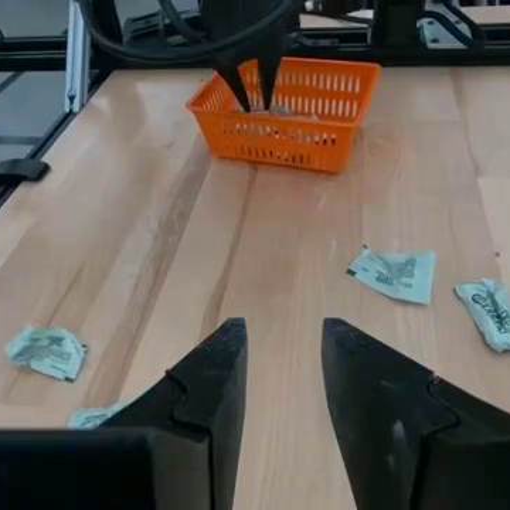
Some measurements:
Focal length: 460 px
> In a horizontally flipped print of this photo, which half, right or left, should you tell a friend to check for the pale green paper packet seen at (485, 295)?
left
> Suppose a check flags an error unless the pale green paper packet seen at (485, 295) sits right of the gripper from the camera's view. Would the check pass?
yes
